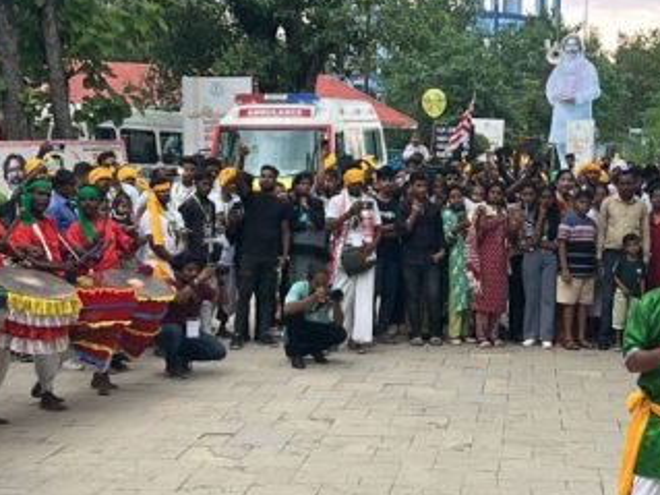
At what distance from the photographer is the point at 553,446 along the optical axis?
376 inches

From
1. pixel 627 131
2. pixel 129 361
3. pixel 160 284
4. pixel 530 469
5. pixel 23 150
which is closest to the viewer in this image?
pixel 530 469

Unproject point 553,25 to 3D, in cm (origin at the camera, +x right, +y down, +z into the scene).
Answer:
(841, -834, 5037)

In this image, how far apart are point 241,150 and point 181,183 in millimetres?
3460

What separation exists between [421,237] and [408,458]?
234 inches

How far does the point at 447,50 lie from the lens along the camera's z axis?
145 ft

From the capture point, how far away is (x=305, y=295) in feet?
43.1

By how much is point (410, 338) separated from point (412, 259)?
969mm

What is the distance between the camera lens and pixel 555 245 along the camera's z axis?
47.9 feet

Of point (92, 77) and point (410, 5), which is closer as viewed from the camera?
point (92, 77)

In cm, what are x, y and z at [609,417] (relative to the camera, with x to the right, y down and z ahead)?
(223, 136, 1068)

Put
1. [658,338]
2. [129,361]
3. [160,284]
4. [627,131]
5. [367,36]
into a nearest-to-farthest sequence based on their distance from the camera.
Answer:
[658,338]
[160,284]
[129,361]
[367,36]
[627,131]

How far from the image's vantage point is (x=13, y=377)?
1266 cm

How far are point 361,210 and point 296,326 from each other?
190 cm

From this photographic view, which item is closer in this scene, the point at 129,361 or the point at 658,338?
the point at 658,338

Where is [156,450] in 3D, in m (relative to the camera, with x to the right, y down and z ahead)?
(-1.19, 1.39, 9.45)

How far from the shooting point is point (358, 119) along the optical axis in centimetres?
2107

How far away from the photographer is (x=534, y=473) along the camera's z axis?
8698 millimetres

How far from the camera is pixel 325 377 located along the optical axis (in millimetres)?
12628

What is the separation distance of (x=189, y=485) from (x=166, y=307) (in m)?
3.30

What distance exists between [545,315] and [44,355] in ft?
20.6

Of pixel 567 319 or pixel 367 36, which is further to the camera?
pixel 367 36

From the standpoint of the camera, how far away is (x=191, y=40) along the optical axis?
91.6 feet
